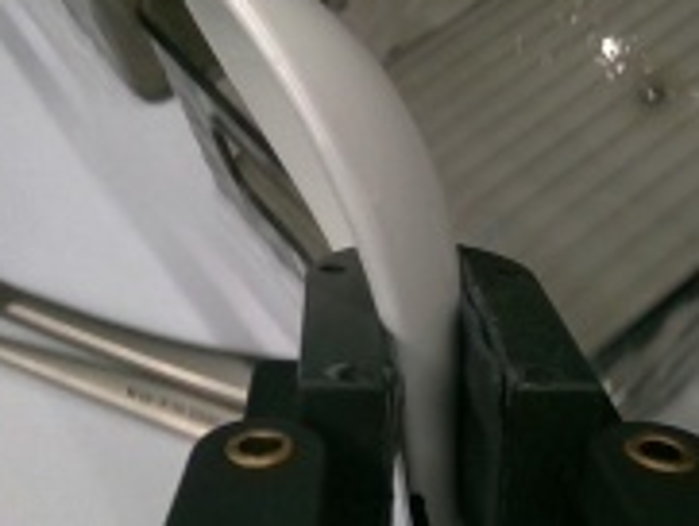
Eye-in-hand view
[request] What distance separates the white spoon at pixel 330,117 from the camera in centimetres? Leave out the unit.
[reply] 9.2
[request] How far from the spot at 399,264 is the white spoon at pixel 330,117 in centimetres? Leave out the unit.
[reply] 1.8
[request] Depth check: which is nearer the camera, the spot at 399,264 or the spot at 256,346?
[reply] spot at 399,264
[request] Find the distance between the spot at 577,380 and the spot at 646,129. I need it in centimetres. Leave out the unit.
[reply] 21.5
